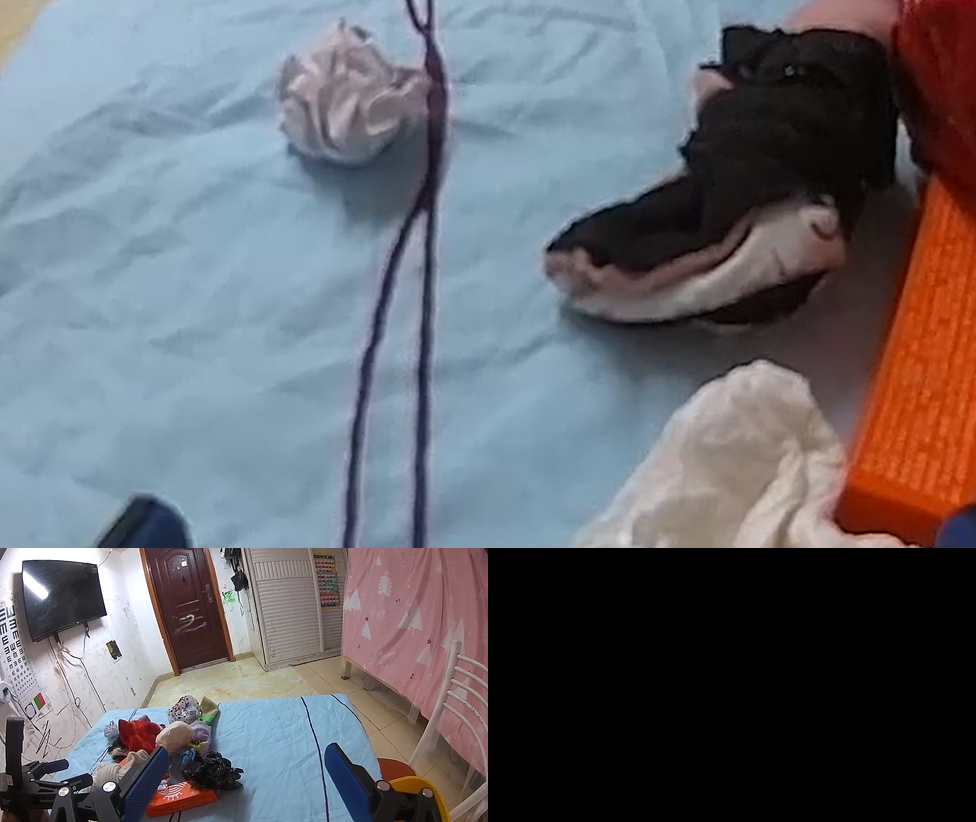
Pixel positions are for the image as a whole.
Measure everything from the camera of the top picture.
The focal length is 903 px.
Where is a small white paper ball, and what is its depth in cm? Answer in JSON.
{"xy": [351, 91], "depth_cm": 20.0}
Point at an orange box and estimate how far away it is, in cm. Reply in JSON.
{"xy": [948, 357], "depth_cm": 15.1}
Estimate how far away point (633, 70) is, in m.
0.241
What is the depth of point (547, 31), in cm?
25.3
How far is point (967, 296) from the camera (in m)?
0.160
